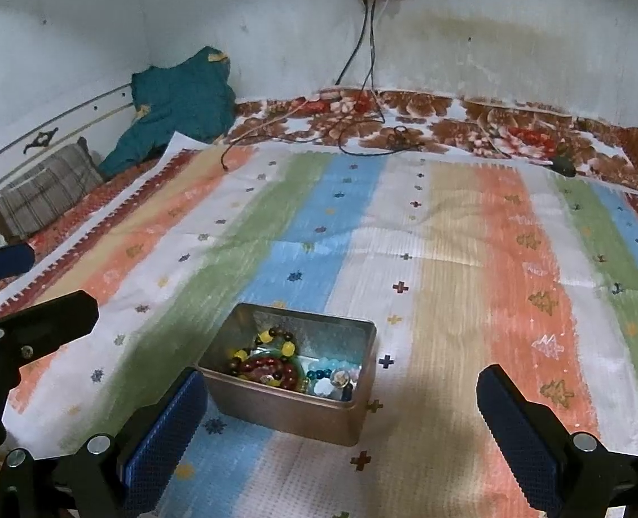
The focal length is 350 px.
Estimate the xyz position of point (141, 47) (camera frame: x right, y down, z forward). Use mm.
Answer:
(-745, -874, 1098)

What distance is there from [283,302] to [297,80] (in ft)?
3.121

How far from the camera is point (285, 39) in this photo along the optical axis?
1017 mm

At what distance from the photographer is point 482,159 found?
732mm

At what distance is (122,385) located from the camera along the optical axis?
330 mm

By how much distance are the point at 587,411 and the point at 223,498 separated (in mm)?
349

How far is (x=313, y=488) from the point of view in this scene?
23.2 cm

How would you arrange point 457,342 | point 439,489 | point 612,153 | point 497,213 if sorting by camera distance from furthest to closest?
1. point 612,153
2. point 497,213
3. point 457,342
4. point 439,489

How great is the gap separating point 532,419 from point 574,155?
36.75 inches

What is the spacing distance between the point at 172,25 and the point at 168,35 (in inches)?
1.95

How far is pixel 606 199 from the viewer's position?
0.568 metres

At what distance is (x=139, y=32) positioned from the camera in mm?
1066

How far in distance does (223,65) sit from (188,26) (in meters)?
0.265

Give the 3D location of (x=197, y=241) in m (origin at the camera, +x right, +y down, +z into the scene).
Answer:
(-0.204, -0.031, 0.555)

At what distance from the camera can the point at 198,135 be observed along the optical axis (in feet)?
3.177

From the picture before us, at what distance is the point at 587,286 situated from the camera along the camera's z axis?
378mm

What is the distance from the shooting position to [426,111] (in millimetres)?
927

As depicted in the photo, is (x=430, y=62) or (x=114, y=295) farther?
(x=430, y=62)

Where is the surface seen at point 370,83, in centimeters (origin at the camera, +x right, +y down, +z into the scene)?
(15.7, -57.6, 102.5)

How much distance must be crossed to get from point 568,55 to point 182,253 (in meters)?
1.164

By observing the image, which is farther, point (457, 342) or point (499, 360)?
point (457, 342)

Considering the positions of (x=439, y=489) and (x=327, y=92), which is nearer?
(x=439, y=489)

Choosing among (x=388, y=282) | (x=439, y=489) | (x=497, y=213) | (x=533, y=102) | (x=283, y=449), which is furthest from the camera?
(x=533, y=102)
